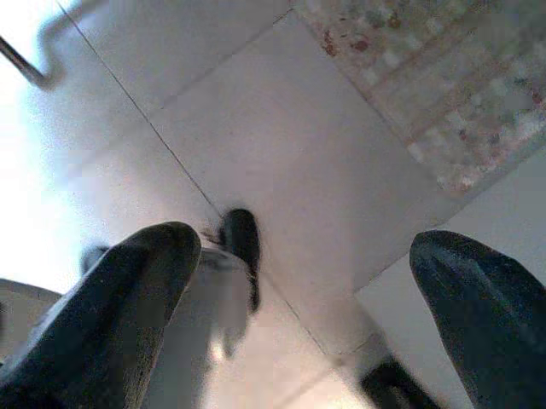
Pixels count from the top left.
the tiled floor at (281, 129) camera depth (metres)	0.642
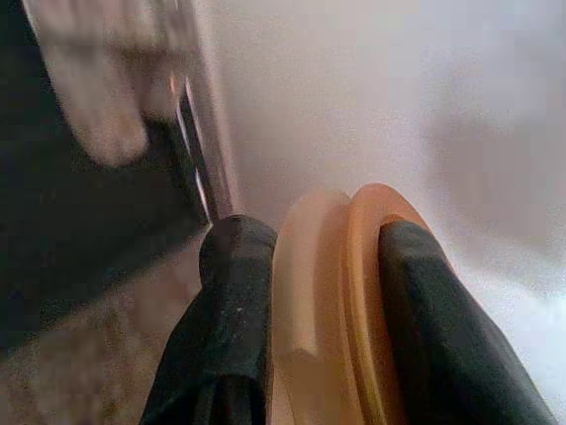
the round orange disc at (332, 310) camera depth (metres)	0.071
